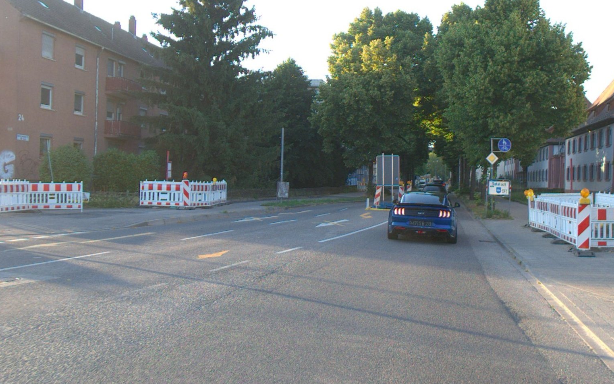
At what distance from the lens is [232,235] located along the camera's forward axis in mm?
17234

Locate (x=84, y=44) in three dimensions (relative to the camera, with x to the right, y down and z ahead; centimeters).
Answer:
(-1396, -884, 4119)

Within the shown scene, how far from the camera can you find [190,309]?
7751 mm

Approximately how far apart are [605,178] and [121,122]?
42928 millimetres

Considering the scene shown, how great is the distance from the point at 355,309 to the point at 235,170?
1381 inches

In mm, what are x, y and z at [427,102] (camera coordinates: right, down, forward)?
(11892, -8365, 63635)

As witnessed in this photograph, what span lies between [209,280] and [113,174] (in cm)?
2954

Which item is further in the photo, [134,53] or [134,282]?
[134,53]

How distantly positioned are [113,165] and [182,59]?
7.42 metres

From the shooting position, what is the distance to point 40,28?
36.7 m

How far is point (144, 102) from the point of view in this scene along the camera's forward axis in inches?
1711

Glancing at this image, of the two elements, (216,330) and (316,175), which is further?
(316,175)

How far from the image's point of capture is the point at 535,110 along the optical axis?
2968 cm

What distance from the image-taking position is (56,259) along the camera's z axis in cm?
1177

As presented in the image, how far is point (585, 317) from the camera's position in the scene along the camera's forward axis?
26.3ft

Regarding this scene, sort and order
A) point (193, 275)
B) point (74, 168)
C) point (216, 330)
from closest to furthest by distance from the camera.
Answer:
point (216, 330) < point (193, 275) < point (74, 168)

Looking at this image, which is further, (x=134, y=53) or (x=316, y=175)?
(x=316, y=175)

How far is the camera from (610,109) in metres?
60.8

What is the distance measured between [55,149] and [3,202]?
17.3 meters

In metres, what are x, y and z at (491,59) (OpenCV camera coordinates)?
(8.55, -5.86, 29.87)

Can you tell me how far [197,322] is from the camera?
699cm

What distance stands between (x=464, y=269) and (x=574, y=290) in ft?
7.58

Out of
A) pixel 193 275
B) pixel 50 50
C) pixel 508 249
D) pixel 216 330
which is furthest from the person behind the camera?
pixel 50 50
